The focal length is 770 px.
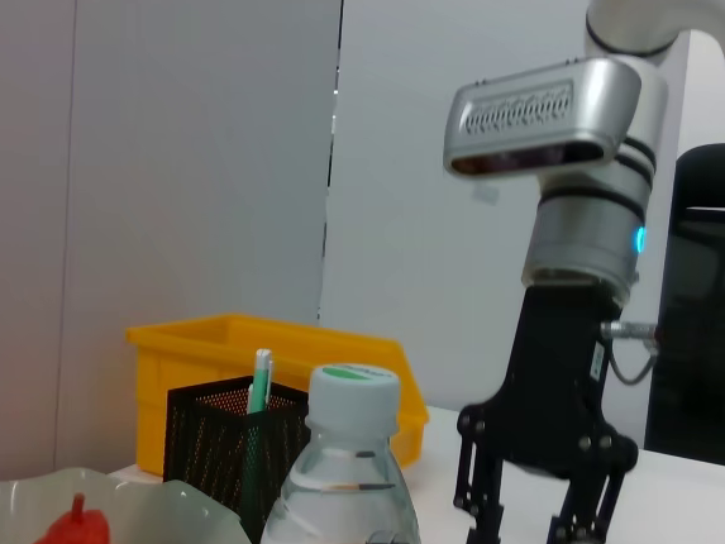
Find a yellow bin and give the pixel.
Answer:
(280,356)

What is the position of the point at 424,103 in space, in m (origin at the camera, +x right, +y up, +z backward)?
(0.074, 0.202, -0.921)

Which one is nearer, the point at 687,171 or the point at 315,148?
the point at 315,148

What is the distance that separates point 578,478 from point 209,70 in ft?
1.734

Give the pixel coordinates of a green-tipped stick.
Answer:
(260, 382)

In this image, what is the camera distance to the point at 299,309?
93.6 cm

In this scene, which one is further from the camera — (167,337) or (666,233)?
(666,233)

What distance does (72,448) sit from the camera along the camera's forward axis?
25.25 inches

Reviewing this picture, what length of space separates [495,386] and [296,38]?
465mm

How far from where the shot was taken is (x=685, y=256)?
223.5cm

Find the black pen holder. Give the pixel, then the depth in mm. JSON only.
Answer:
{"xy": [219, 444], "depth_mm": 457}

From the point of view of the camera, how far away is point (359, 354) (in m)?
0.668

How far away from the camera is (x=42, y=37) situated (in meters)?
0.577

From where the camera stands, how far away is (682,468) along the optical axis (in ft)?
2.498

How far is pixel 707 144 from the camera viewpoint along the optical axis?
7.302ft

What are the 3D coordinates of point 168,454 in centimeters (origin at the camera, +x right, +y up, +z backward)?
(-12.2, -11.5, -48.7)

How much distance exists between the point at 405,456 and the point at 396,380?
1.217ft

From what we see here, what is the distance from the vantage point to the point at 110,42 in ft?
2.083

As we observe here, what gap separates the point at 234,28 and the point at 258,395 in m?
0.432

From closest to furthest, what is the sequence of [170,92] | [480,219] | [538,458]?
[538,458], [170,92], [480,219]
